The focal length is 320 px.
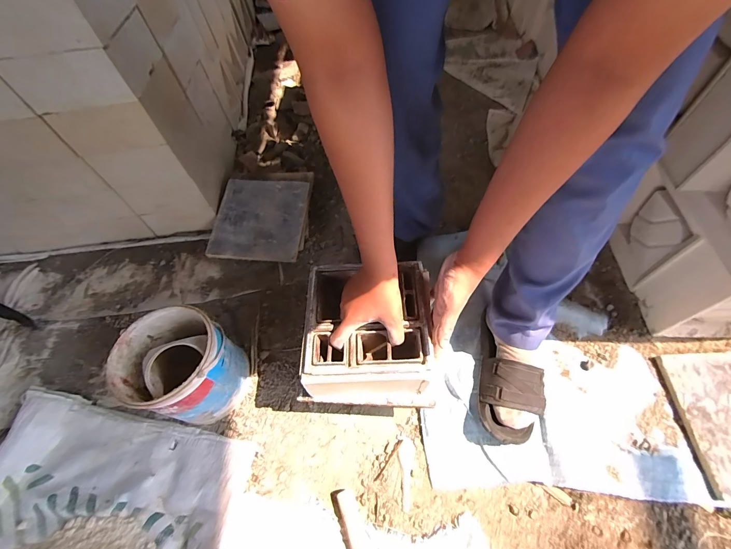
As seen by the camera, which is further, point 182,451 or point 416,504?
point 182,451

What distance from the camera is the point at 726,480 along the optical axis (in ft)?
1.753

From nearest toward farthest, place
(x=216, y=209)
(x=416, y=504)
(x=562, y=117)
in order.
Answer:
1. (x=562, y=117)
2. (x=416, y=504)
3. (x=216, y=209)

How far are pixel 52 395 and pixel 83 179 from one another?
1.659ft

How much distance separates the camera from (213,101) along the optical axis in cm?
101.0

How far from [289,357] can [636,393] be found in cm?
70.1

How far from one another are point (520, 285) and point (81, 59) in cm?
85.7

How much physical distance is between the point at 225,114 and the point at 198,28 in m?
0.247

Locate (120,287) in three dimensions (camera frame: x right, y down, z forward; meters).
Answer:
(-0.666, 0.036, 0.869)

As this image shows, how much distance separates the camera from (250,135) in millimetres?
1133

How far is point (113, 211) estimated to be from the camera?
84.9 cm

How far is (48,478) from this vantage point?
2.002ft

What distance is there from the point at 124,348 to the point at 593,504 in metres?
0.870

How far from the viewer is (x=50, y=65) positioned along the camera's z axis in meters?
0.551

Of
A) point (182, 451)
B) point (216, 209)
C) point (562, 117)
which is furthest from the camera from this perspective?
point (216, 209)

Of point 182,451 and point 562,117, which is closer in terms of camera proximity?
point 562,117

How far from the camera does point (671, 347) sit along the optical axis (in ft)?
2.123

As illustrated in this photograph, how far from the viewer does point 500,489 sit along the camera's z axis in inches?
22.60

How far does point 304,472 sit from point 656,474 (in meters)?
0.623

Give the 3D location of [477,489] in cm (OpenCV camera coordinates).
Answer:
(20.2, 38.8, 57.7)

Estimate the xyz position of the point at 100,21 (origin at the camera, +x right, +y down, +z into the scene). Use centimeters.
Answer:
(-45.7, -43.6, 55.1)

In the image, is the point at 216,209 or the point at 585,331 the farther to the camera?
the point at 216,209

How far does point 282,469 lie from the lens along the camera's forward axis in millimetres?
607
